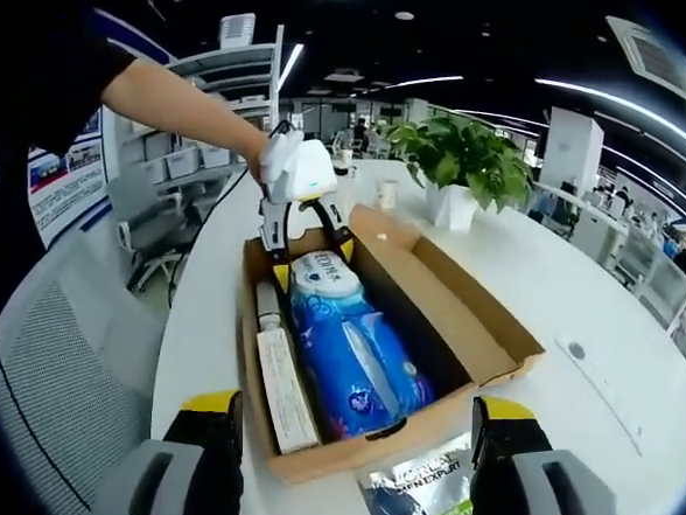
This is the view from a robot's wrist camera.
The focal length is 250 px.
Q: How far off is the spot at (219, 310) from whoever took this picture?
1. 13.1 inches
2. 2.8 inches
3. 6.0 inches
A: 1.
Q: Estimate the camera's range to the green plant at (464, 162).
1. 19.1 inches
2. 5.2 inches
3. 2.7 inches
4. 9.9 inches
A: 1.
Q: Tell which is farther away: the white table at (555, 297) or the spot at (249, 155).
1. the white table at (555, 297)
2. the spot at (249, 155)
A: 1.
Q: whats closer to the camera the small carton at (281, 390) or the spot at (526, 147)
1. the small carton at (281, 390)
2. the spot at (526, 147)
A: 1.
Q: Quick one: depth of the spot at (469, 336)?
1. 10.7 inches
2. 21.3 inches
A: 1.
